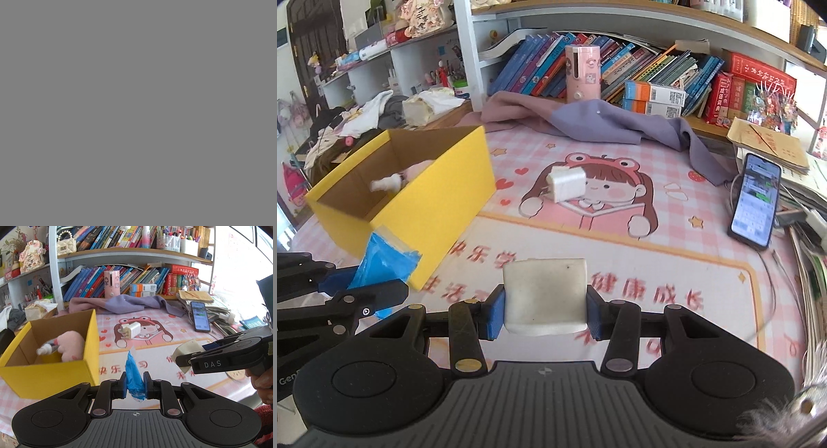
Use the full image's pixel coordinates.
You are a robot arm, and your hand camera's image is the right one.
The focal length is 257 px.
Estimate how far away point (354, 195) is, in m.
0.376
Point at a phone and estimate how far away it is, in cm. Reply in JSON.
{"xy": [757, 200], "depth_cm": 29.8}
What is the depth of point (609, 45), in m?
0.501
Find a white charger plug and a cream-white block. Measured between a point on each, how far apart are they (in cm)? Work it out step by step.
White charger plug: pixel (566, 184), depth: about 36.6 cm
Cream-white block: pixel (545, 295), depth: about 13.0 cm
Gap in the image plane: about 10.5 cm
Depth gap = 36.6 - 13.0 = 23.6 cm
Distance = sqrt(gap in the image plane^2 + depth gap^2) = sqrt(10.5^2 + 23.6^2) = 25.8 cm
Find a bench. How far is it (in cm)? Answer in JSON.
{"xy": [672, 261], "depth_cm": 29.5}
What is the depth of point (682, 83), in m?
0.495
